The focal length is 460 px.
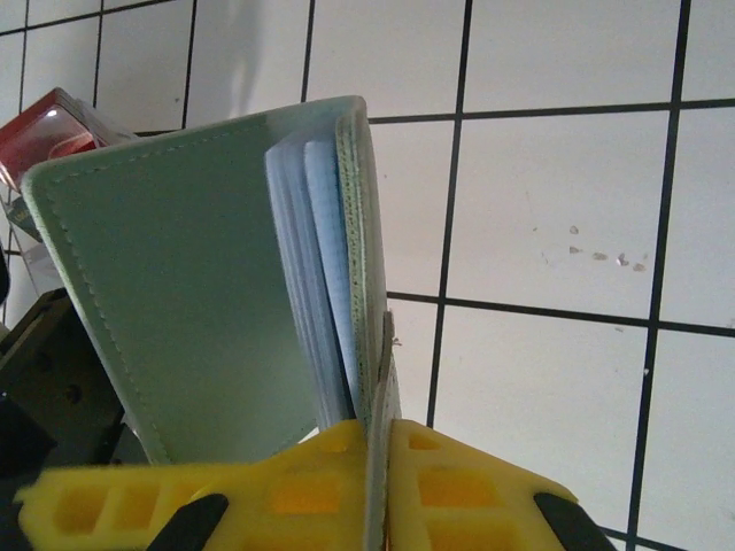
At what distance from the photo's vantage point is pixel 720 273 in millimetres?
197

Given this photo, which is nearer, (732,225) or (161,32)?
(732,225)

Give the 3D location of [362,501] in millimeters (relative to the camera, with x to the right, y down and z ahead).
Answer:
(-1, 30, 61)

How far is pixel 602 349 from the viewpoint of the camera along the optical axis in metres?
0.214

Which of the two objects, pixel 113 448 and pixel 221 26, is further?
pixel 221 26

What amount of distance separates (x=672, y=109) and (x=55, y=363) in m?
0.269

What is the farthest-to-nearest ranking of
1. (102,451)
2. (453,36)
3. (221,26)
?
(221,26) > (453,36) > (102,451)

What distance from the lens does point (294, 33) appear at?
288 millimetres

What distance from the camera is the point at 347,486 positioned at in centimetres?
6.6

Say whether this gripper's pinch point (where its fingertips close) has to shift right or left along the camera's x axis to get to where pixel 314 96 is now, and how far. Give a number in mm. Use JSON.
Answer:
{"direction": "left", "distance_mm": 35}

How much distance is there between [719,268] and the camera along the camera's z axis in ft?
0.645

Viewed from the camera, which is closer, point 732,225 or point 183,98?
point 732,225

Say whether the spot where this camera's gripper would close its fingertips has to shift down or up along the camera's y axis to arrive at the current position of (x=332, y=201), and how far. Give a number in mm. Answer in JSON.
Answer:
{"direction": "up", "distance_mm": 48}

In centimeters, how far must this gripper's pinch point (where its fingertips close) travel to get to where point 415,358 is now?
16.1

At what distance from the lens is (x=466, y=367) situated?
0.240m

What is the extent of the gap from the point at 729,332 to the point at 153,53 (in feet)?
1.309

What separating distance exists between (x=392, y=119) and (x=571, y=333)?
0.151m

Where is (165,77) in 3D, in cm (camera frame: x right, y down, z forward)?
(-14.9, -15.0, 33.2)

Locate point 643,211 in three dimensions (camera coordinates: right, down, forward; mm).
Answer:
(128, -32, 209)

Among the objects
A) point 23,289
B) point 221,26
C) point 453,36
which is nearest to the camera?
point 453,36

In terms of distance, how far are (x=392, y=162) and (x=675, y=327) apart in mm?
164

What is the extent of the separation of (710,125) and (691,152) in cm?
1.3

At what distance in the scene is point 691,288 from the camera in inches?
7.90

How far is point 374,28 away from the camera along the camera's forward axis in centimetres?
26.5

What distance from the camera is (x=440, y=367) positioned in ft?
0.806

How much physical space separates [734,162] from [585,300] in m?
0.085

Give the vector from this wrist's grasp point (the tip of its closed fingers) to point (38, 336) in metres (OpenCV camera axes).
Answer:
(-0.111, -0.016, 0.055)
